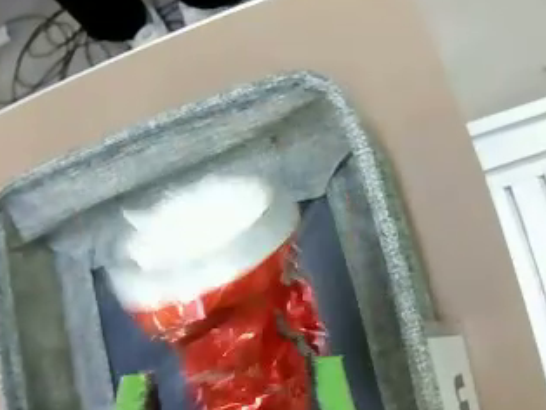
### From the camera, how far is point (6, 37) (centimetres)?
157.1 cm.

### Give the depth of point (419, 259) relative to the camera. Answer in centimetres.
35.1 cm.

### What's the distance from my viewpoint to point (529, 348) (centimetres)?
32.2 cm.

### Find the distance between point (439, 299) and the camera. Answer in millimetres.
343 mm.

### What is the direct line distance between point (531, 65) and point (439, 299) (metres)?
1.020 m.

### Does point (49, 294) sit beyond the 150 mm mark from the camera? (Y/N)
Y.

